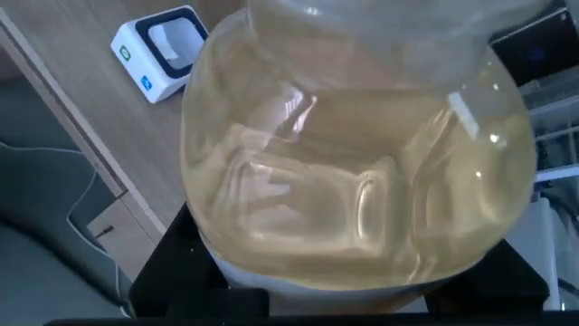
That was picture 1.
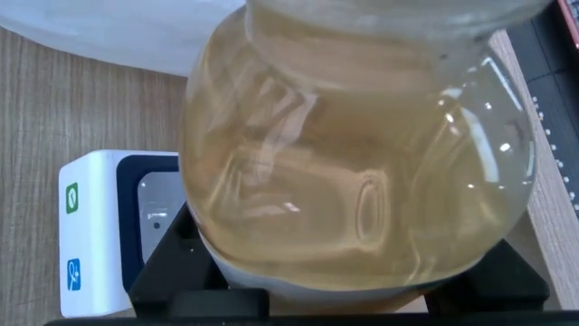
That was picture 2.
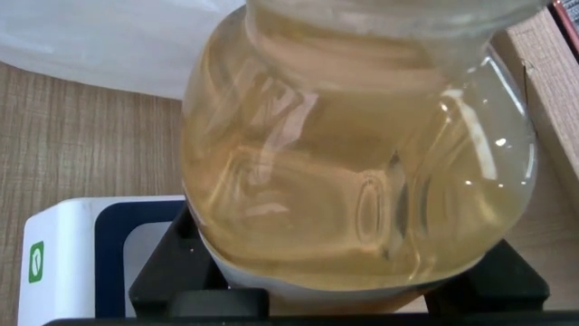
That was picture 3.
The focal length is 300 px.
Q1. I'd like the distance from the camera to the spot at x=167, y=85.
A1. It's roughly 9 inches from the lens.

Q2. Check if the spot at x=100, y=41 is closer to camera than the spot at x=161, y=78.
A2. Yes.

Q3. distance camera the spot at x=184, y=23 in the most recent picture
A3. It's 8 inches away.

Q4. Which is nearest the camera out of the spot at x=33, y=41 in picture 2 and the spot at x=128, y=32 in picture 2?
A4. The spot at x=33, y=41 in picture 2 is closer to the camera.

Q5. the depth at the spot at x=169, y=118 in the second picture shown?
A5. It's 10 inches away.

